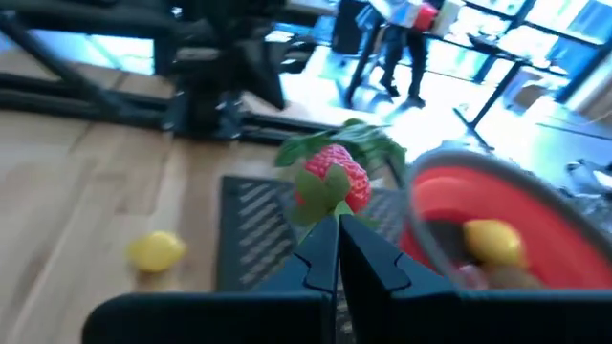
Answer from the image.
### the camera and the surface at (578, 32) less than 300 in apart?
yes

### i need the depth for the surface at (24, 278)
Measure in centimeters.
30.6 cm

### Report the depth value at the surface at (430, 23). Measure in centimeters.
210.3 cm

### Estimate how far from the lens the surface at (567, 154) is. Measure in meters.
3.199 m

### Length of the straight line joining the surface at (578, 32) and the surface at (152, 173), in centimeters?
509.9 cm

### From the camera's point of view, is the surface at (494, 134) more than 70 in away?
yes

